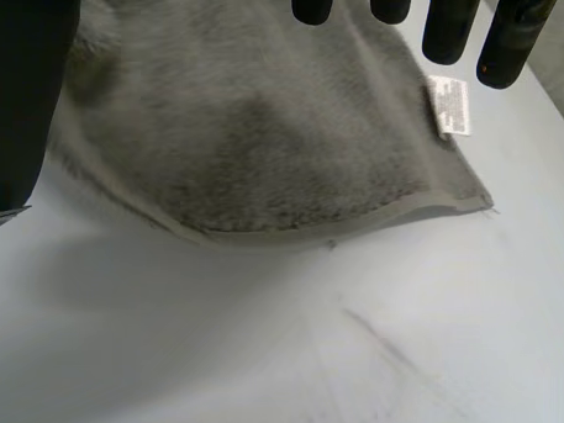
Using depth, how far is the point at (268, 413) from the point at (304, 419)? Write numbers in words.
fifteen millimetres

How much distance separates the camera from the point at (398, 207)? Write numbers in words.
two hundred sixty-four millimetres

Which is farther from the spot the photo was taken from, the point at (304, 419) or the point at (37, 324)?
the point at (304, 419)

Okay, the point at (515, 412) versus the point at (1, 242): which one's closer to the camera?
the point at (1, 242)

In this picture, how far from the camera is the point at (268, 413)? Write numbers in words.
one hundred sixty-eight millimetres

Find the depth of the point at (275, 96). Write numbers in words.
two hundred fifty-three millimetres

